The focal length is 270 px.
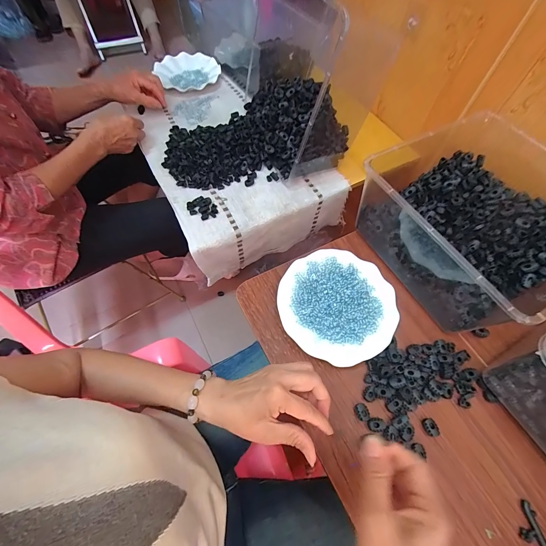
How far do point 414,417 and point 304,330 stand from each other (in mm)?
187

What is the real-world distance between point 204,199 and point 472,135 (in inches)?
22.31

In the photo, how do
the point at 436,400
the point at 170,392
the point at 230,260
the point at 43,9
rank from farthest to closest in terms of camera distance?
the point at 43,9, the point at 230,260, the point at 436,400, the point at 170,392

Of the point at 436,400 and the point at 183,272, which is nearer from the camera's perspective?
the point at 436,400

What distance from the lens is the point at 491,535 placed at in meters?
0.321

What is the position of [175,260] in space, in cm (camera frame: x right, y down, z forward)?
(-36.6, -4.7, 102.2)

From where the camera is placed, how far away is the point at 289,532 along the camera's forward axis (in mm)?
412

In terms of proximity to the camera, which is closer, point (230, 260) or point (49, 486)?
point (49, 486)

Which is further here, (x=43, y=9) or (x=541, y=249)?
(x=43, y=9)

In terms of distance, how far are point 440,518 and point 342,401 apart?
168 millimetres

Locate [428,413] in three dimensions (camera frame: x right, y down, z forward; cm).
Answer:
(21.4, 19.3, 37.7)

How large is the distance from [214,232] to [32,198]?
313mm

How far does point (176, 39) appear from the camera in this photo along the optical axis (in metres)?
1.647

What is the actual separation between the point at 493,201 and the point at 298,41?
0.590 metres

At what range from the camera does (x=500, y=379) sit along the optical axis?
37.9cm

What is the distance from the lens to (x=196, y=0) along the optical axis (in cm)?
149.2

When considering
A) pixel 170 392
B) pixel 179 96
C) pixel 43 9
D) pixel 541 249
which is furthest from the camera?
pixel 43 9

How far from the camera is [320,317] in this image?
0.421 m

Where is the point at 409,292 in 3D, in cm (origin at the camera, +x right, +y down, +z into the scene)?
(23.3, 3.3, 46.7)

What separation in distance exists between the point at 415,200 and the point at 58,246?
2.338ft

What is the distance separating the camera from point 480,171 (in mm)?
492

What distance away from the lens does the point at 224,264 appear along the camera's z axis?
0.614 metres

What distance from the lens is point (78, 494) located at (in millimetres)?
199
